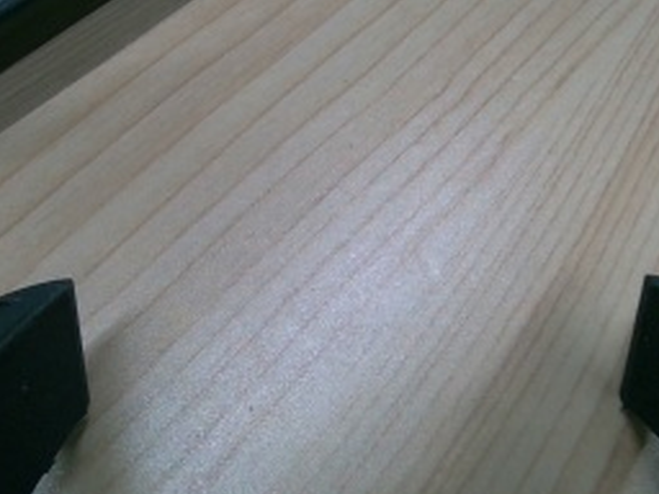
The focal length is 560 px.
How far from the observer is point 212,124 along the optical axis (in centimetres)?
8.9

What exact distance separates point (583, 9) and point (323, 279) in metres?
0.08

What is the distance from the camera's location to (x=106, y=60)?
95 mm

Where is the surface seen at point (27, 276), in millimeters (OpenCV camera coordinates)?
(-42, 4, 74)

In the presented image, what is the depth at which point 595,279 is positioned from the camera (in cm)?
8.2

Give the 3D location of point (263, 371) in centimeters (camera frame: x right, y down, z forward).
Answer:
(-0.9, 1.6, 7.1)

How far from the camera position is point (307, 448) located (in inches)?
2.63

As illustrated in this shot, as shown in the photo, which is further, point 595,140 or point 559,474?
point 595,140

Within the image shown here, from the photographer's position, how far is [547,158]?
0.301ft

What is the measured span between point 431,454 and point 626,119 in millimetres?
66

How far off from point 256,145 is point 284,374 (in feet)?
0.12

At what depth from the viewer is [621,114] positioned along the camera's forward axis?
0.10 meters

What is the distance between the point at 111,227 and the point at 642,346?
69 mm

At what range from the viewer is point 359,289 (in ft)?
0.26

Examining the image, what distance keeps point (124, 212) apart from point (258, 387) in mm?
33

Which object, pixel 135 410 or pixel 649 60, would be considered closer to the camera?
pixel 135 410

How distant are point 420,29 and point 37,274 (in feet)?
0.26

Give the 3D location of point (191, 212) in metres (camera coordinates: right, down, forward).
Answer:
(-0.020, -0.005, 0.081)

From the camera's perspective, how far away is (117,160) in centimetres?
8.5

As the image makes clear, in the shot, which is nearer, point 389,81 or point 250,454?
point 250,454

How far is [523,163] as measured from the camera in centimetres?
9.1
